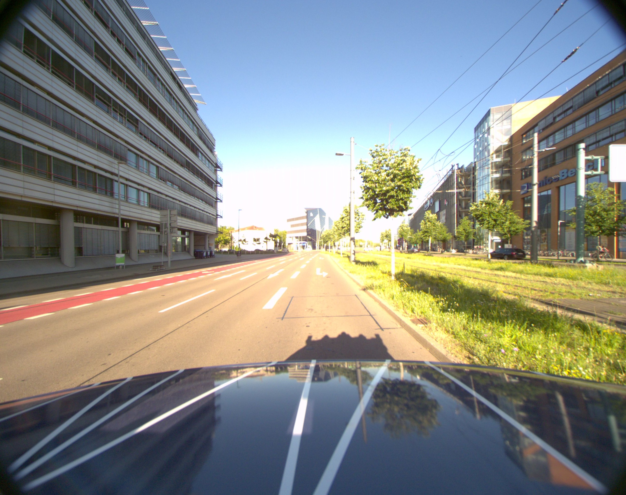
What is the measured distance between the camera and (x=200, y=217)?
34.2 meters

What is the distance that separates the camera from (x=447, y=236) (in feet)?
166

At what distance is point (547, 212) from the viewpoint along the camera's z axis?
3522 cm

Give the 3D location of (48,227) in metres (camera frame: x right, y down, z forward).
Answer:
(-17.05, -1.43, 14.09)

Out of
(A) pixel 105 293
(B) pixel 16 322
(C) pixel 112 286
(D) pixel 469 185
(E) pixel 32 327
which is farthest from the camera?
(D) pixel 469 185

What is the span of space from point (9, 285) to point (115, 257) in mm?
8358

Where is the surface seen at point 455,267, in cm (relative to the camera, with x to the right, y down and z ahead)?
(1126, 141, 1746)

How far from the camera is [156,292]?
31.2 feet

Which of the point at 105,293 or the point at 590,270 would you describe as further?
the point at 590,270

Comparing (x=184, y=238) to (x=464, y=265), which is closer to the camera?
(x=464, y=265)

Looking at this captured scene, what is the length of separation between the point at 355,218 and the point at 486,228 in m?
11.7

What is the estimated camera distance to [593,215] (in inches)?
837

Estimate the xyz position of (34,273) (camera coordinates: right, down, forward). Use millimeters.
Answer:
(-16175, 1348, 12710)

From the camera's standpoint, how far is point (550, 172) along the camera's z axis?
34.0 metres

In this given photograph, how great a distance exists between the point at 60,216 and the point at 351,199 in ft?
64.3

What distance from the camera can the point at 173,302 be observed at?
7504 millimetres

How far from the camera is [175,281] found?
12616mm

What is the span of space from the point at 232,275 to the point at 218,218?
116 feet

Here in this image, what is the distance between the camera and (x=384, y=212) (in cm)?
889

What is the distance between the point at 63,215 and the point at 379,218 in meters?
20.0

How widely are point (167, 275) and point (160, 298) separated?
924 centimetres

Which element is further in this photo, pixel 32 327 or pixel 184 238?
pixel 184 238

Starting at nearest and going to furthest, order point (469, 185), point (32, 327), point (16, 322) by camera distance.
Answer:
point (32, 327), point (16, 322), point (469, 185)
